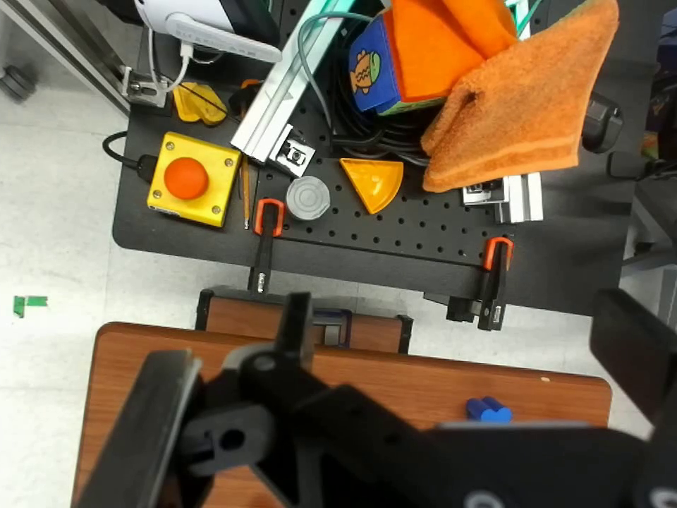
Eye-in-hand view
Point to a button box.
column 194, row 183
How much distance separates the camera from the point at column 30, row 323 in mm? Use a full sentence.
Seen from the camera, the point at column 30, row 323 lies at a depth of 1268 mm.
the point at column 216, row 312 vs the point at column 214, row 177, which is further away
Use a full sentence.
Ranking the point at column 216, row 312 and the point at column 214, row 177 by depth, the farther comes out as the point at column 216, row 312.
